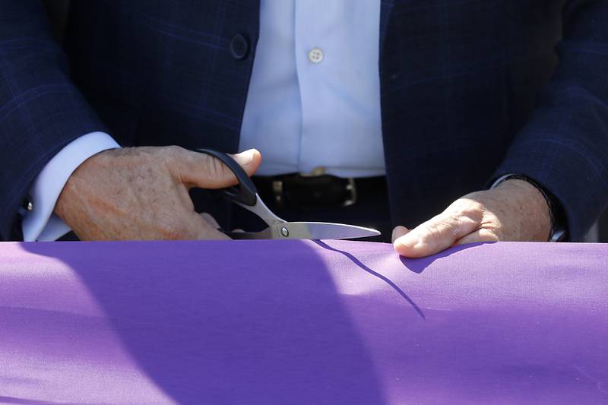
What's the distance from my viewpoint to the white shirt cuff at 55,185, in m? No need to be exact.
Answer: 0.90 meters.
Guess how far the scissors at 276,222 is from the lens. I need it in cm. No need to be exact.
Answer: 85 centimeters.
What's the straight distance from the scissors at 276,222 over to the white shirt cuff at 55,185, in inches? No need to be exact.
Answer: 7 inches.
